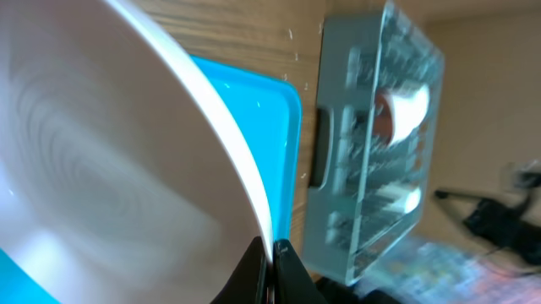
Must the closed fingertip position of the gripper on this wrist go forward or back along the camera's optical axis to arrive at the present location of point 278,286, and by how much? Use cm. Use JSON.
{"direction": "back", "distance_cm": 2.9}

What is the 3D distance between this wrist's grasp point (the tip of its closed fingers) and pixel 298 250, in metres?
0.466

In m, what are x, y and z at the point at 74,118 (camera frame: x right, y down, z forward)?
(-0.074, -0.013, 0.103)

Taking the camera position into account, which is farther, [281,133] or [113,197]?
[281,133]

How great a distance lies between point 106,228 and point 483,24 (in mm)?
1098

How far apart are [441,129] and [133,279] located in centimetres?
102.1

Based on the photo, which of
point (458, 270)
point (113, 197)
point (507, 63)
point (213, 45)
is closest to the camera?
point (113, 197)

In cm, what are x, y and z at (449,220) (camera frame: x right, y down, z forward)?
(60.2, 23.0, 92.0)

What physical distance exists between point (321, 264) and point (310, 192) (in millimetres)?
137

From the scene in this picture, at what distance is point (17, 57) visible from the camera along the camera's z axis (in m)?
0.090

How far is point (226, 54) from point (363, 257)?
1.488 feet

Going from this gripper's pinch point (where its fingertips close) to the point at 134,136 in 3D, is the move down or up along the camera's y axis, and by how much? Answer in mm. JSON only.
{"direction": "up", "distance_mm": 40}

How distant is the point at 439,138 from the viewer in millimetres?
926

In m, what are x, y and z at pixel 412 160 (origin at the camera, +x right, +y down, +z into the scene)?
(0.388, 0.022, 0.749)

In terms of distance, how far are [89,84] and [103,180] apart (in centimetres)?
4.3

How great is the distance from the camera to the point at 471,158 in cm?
87.0

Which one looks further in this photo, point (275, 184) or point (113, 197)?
point (275, 184)

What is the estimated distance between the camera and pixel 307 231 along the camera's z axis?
1.738ft

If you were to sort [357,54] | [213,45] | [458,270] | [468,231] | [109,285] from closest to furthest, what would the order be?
[109,285], [213,45], [468,231], [357,54], [458,270]

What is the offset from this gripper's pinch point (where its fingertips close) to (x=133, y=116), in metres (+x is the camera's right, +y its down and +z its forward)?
(-0.050, -0.047, 0.005)

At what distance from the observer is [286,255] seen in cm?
7.7

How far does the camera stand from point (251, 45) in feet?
1.179

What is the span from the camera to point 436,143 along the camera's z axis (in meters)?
0.933

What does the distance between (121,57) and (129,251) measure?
97 mm

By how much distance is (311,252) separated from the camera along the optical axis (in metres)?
0.527

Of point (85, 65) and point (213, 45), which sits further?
point (213, 45)

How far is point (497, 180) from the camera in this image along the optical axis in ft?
2.728
